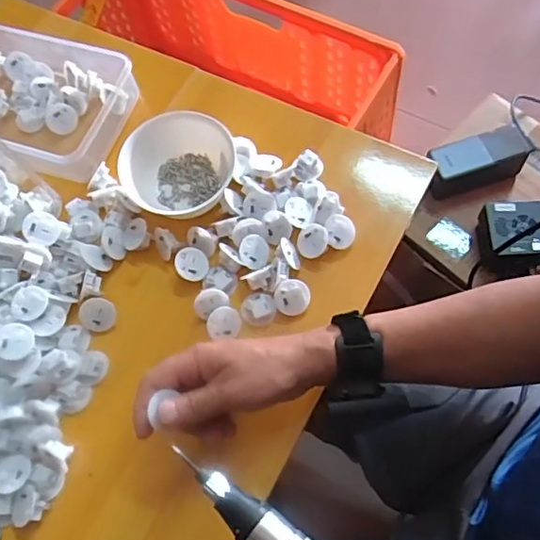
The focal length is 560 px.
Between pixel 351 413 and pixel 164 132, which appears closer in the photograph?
pixel 351 413

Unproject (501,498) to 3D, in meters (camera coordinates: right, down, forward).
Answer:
(0.186, 0.183, 0.435)

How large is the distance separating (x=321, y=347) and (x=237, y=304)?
129 mm

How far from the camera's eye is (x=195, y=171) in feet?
1.968

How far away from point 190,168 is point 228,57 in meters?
0.637

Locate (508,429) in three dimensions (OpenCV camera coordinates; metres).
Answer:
(0.231, 0.154, 0.527)

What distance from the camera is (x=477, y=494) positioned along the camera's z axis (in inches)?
19.44

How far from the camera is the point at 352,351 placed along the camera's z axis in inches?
16.93

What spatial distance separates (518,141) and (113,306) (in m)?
0.553

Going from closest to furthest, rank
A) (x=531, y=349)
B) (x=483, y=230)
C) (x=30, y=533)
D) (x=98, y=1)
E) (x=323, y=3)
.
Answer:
(x=531, y=349), (x=30, y=533), (x=483, y=230), (x=98, y=1), (x=323, y=3)

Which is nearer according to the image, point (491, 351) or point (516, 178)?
point (491, 351)

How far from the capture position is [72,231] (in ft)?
1.853

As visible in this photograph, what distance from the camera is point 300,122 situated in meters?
0.640

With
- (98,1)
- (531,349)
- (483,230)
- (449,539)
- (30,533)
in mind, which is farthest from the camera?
(98,1)

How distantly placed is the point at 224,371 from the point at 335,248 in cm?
18.2

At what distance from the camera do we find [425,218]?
756 mm

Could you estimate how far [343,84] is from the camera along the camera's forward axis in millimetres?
1041

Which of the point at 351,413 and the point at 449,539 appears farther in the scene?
the point at 449,539

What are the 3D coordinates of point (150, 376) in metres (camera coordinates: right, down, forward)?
(-0.094, 0.085, 0.445)

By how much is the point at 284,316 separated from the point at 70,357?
0.197m

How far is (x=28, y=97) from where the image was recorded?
652 mm

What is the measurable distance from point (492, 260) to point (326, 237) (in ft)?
0.906

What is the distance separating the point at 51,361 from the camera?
50.3cm
